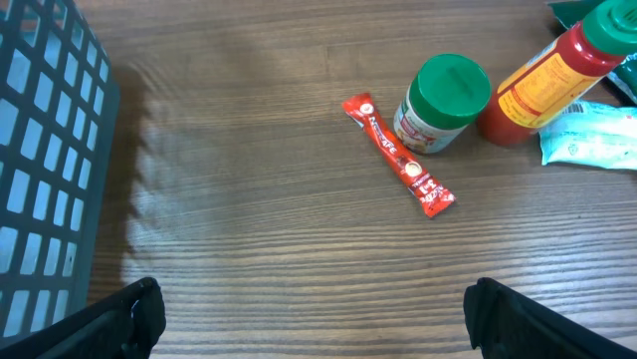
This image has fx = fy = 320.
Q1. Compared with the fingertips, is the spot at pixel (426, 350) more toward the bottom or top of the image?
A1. bottom

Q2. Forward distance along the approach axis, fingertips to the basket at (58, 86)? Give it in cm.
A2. roughly 17.7 cm

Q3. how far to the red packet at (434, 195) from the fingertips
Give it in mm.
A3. roughly 257 mm

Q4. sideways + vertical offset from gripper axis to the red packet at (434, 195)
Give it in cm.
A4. right by 11.6 cm, then down by 8.4 cm

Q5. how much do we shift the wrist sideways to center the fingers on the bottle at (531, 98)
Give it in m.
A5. right by 0.190 m

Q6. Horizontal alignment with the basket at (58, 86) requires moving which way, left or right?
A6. left

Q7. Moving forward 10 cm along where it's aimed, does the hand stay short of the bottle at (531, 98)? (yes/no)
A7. yes

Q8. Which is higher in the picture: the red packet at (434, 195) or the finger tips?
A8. the red packet at (434, 195)

